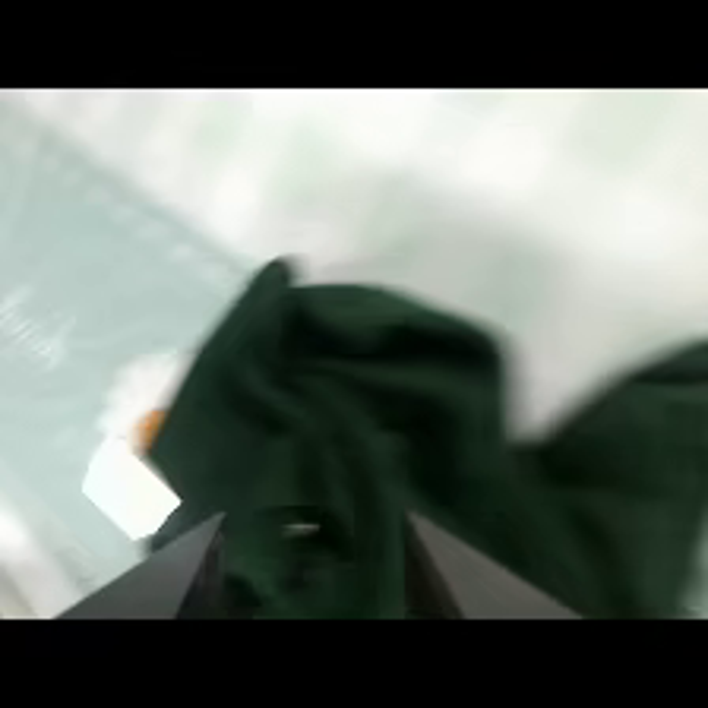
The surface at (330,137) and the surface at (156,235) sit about 15.8 centimeters from each other.
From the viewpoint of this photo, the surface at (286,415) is 42.1 centimeters away.
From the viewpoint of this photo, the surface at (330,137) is 42.6 centimeters away.
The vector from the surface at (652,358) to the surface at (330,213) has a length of 19.7 centimeters.
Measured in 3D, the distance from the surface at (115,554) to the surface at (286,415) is 21.8 centimeters.
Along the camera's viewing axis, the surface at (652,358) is 32.4 centimeters out.
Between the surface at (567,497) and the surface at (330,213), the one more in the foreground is the surface at (567,497).
